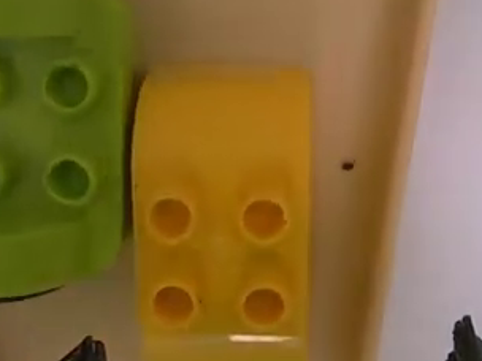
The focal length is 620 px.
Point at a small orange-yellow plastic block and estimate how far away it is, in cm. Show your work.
Pixel: (222, 144)
Edges: (135, 219), (309, 219)
Size in the image = 309 - 135 = 174 px
Real size ~ 3.1 cm
Distance = focal length * real size / size in the image = 620 * 3.1 / 174 = 11.0 cm
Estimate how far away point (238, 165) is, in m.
0.108
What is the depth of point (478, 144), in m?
0.129
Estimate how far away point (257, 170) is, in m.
0.108
